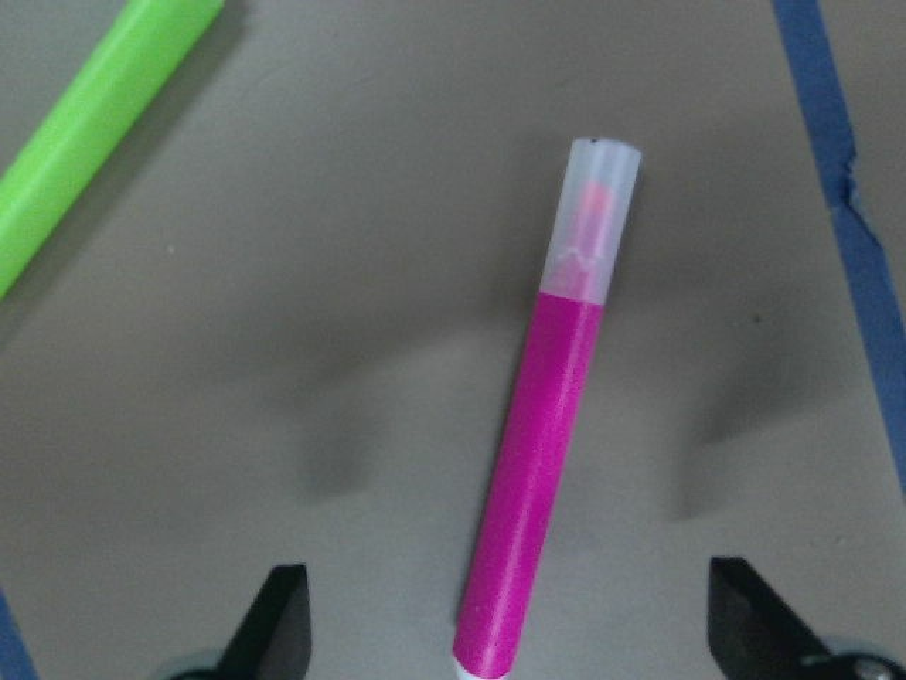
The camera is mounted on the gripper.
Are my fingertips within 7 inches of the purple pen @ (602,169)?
Yep

